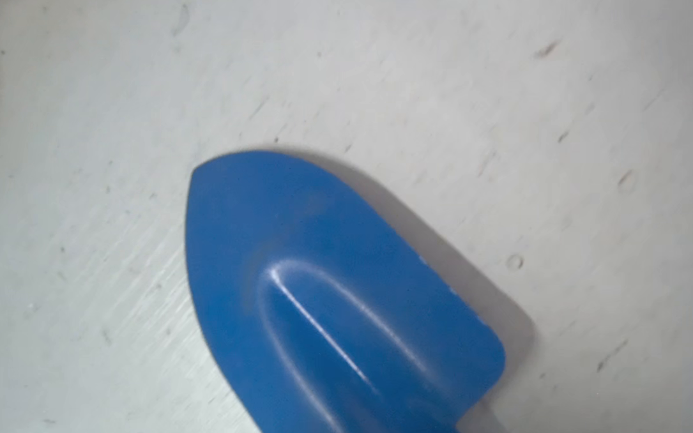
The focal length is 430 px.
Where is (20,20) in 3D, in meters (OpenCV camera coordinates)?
(-0.093, -0.051, 0.149)

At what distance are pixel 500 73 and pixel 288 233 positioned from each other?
0.200ft

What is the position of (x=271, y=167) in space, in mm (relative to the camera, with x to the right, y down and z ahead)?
(-17, -10, 110)

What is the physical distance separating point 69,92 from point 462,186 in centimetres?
11.6

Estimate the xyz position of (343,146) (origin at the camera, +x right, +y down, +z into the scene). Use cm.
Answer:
(0.1, -1.6, 11.2)

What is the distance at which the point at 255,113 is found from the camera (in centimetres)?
12.1

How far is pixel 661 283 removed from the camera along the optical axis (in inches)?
3.31

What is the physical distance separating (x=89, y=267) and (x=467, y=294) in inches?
4.25

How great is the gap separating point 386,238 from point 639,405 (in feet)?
0.216

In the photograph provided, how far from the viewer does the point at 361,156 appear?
11.0cm

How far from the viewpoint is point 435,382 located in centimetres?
8.8

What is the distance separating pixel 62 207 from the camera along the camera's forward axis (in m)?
0.139

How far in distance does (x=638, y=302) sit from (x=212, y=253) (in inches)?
3.98

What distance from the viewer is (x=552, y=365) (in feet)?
0.292

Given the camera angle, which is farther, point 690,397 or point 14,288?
point 14,288

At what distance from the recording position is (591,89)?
0.310 feet

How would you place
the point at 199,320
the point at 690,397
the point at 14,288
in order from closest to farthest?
the point at 690,397, the point at 199,320, the point at 14,288

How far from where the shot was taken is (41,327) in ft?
0.451

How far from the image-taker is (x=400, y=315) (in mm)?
92

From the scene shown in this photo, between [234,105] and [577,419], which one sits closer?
[577,419]

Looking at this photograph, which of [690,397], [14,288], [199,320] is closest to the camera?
[690,397]

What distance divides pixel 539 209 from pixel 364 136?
0.045 m
